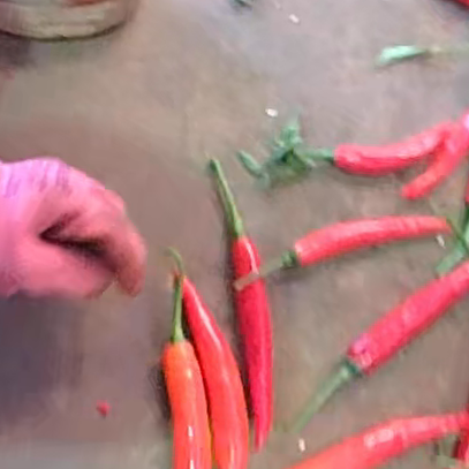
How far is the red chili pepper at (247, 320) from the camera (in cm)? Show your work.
Edges: (214, 158), (262, 446)
Real span ≈ 17.9 cm
Span in pixels = √((262 - 214)² + (446 - 158)²) = 292 px
Focal length ≈ 780 px
Distance from the camera = focal length × real span / span in pixels = 780 × 17.9 / 292 = 47.8 cm
